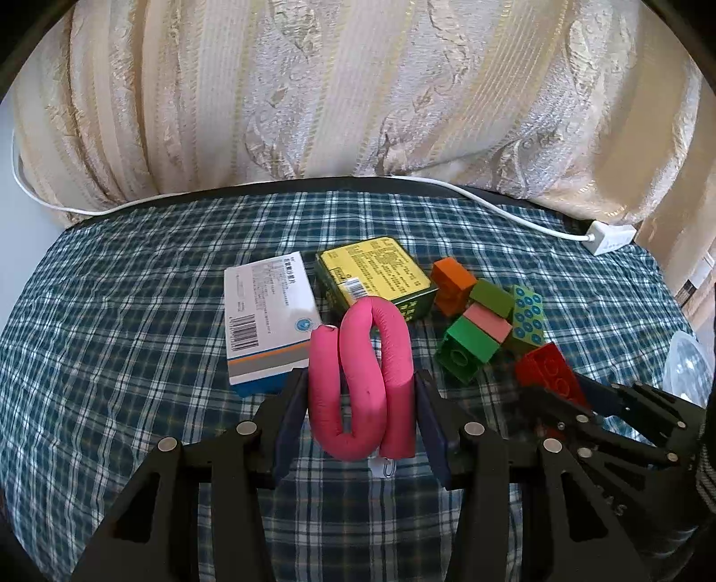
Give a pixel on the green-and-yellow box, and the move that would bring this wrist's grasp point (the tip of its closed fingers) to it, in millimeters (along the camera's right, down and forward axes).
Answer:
(375, 273), offset (12, -55, 54)

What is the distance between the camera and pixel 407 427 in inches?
4.00

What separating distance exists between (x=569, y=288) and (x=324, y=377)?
278 millimetres

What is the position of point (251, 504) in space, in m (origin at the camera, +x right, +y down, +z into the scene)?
(-0.025, 0.046, 0.047)

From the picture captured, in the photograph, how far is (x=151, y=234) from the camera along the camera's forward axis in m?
0.264

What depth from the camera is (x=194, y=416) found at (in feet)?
0.467

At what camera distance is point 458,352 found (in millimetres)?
162

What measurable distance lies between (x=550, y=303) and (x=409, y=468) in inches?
7.94

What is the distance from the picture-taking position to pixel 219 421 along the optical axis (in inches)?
5.62

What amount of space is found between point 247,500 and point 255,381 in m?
0.103

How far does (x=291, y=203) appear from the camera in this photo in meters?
0.303

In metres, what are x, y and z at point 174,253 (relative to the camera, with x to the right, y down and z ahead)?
(-0.195, -0.053, 0.241)

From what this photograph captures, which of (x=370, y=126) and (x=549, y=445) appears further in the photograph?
(x=370, y=126)

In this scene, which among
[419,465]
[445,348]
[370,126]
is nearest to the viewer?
[419,465]

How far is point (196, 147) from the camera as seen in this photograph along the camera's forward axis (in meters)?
0.278

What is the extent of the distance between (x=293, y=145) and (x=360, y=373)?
1.037 ft

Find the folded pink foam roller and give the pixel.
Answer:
(362, 380)

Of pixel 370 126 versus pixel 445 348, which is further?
pixel 370 126

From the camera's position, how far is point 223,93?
0.727 feet
